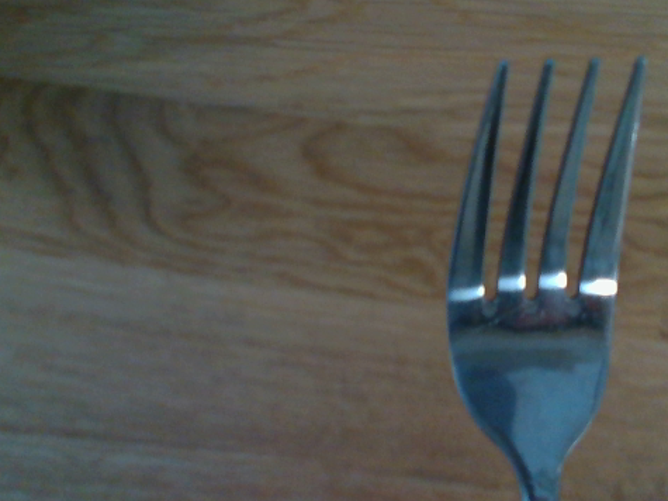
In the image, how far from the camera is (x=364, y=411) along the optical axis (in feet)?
0.788

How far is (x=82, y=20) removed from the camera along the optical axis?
240 mm

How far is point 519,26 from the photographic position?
9.28 inches

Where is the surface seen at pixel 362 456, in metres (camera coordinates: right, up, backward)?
(0.008, -0.058, -0.240)

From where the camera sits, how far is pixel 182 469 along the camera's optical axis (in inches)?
9.53

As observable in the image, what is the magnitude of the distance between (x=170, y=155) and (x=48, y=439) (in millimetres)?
88

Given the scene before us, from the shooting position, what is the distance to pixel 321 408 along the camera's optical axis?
9.48 inches

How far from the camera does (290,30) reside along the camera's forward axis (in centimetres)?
23.8

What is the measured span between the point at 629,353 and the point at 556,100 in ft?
0.239

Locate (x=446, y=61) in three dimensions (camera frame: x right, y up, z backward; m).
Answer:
(0.031, 0.053, -0.236)

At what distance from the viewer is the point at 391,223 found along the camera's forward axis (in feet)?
0.783

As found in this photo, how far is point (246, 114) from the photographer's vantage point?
239mm

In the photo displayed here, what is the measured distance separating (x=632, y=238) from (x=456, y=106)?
0.061 m

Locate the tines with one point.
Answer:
(563, 199)
